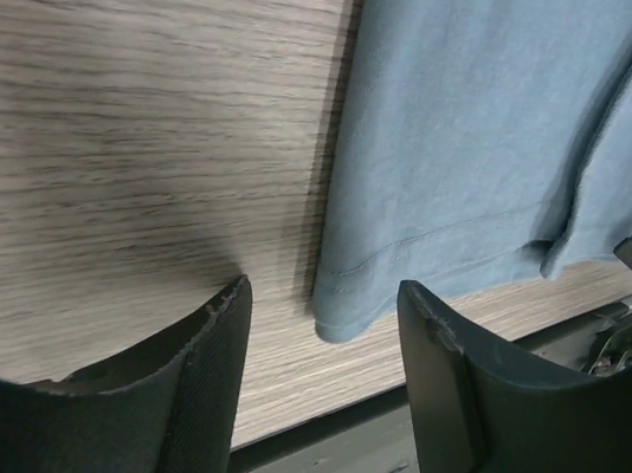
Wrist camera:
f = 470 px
**Question:** Is it the case that the spot at (x=88, y=213) lies farther from the camera than the spot at (x=507, y=194)?
**Answer:** No.

**Question:** Is it the case that the spot at (x=159, y=423) lies farther from the camera than the spot at (x=7, y=229)?
**Answer:** No.

**Question:** Is it the case that the spot at (x=237, y=127) lies farther from the camera than the spot at (x=514, y=157)?
**Answer:** No.

**Question:** Are the camera and the spot at (x=417, y=352) separated by more than 9 inches?
**Answer:** No.

**Question:** Please give distance of the spot at (x=514, y=157) from the spot at (x=507, y=194). Use inches.
**Answer:** 0.7 inches.

**Question:** What's the 3D distance the spot at (x=417, y=352) to the spot at (x=159, y=423), in inches?
**Answer:** 2.5 inches.

